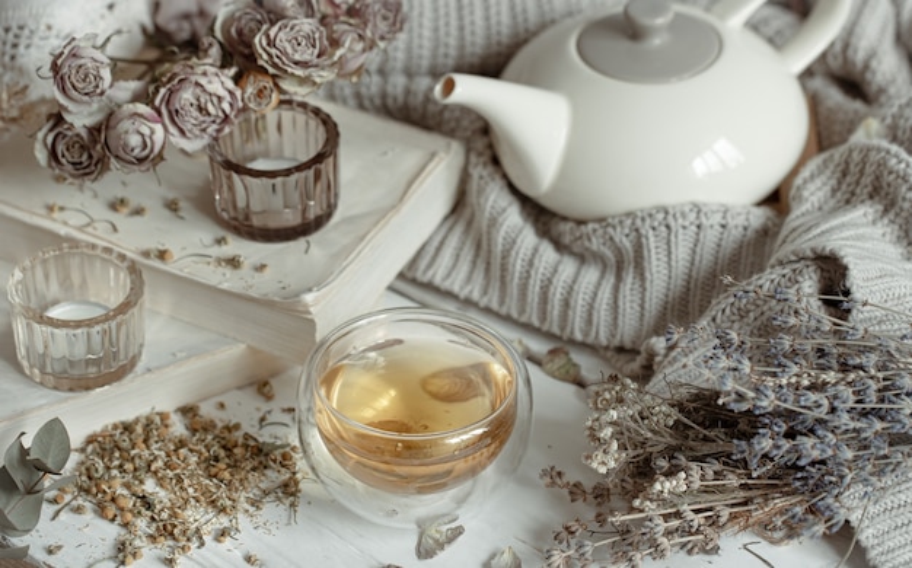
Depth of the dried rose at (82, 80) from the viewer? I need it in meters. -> 0.909 meters, roughly.
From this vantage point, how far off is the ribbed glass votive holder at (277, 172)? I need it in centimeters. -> I'd say 94.5 centimeters.
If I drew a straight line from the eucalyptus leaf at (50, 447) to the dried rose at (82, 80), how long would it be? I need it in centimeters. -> Roughly 17.6 centimeters in a straight line.
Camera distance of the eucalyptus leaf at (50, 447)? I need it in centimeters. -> Roughly 87.2 centimeters from the viewpoint.
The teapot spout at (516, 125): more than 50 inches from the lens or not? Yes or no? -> No.
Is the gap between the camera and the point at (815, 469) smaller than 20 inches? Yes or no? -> No.
